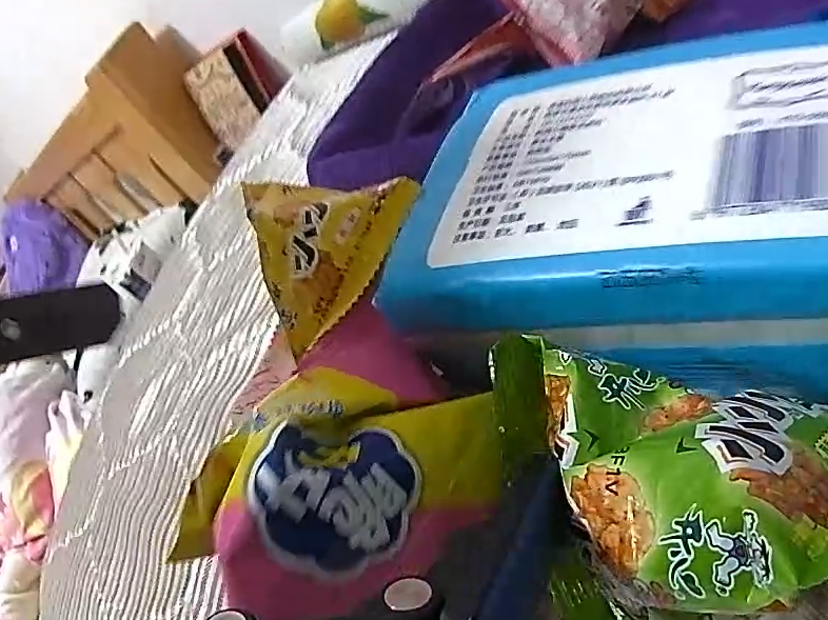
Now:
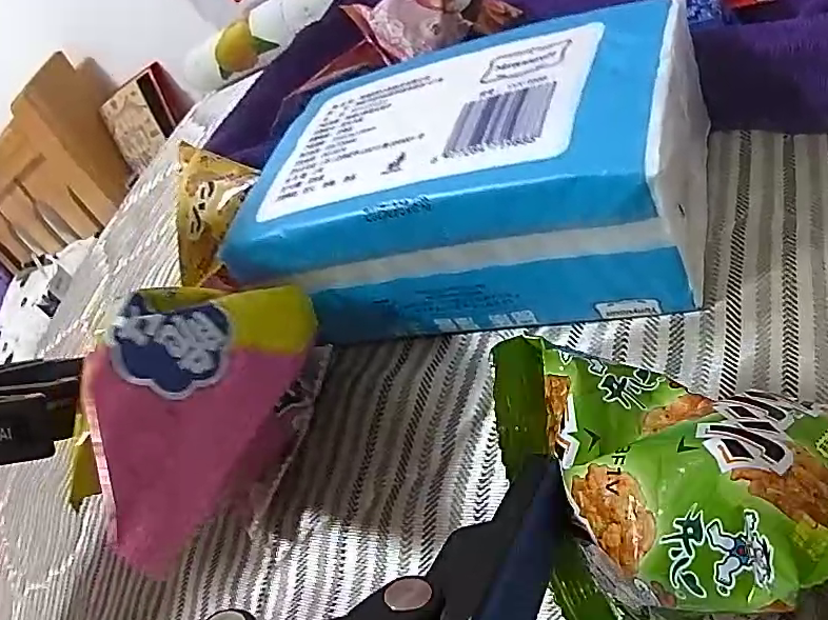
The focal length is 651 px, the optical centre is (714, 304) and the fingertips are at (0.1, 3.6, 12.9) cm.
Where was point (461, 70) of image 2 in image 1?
[696, 83]
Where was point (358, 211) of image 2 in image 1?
[590, 272]
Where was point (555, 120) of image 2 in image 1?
out of view
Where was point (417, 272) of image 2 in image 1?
[657, 343]
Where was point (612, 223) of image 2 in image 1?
out of view
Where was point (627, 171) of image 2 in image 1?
out of view
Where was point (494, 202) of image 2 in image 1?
[799, 283]
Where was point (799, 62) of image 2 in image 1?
out of view
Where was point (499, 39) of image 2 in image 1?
[733, 46]
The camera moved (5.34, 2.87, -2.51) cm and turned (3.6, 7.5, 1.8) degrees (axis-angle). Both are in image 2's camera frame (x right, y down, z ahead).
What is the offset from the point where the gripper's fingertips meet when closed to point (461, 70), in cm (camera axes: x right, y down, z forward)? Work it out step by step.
Match in image 1: (696, 83)
Lens distortion: too large to triangulate
Estimated depth ≈ 18.7 cm
Right of the camera ≈ -8.1 cm
Down from the camera ≈ -7.5 cm
Offset = (right, down, depth) − fingertips = (-8.1, -7.5, 18.7) − (0.1, 3.6, 12.9) = (-8.2, -11.1, 5.8) cm
Between the fingers? no
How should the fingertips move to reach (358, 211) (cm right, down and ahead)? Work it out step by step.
Match in image 1: (590, 272)
Lens distortion: too large to triangulate
Estimated depth ≈ 15.8 cm
Right of the camera ≈ -9.8 cm
Down from the camera ≈ -2.6 cm
Offset = (right, down, depth) − fingertips = (-9.8, -2.6, 15.8) − (0.1, 3.6, 12.9) = (-9.9, -6.2, 2.9) cm
Between the fingers? no
